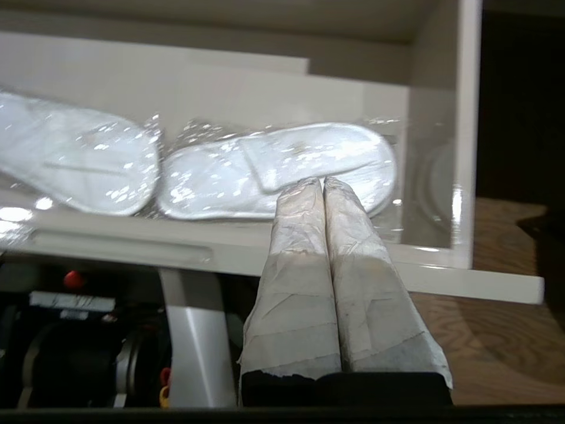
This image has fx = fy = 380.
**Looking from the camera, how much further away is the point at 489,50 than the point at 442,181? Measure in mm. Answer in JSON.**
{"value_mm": 569}

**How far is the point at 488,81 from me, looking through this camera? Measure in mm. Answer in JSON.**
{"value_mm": 895}

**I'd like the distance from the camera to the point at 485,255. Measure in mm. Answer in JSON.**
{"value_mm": 833}

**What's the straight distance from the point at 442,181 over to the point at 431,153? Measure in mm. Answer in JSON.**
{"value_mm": 46}

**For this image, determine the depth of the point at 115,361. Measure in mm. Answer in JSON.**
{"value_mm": 600}

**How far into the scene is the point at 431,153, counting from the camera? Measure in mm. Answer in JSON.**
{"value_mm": 370}

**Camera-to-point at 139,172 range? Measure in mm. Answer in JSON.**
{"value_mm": 413}

